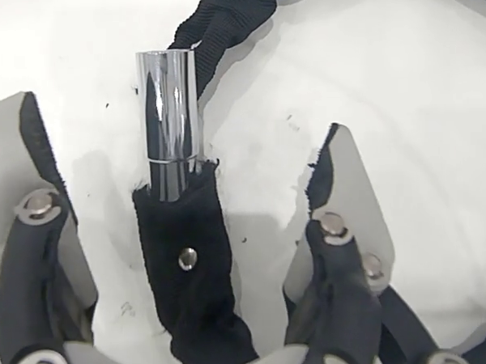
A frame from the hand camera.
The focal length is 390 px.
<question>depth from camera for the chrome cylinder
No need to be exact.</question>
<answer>0.12 meters</answer>
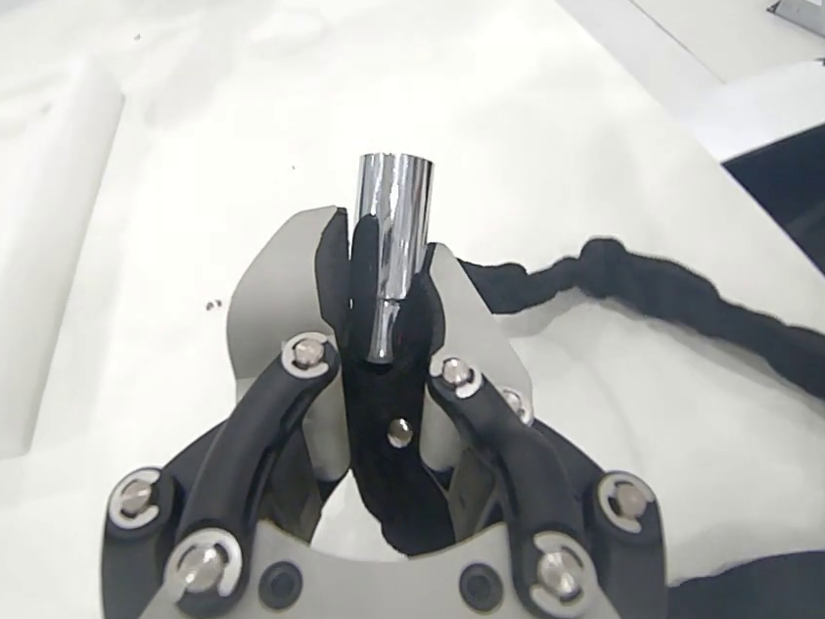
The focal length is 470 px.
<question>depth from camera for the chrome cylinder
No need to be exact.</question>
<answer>0.11 meters</answer>
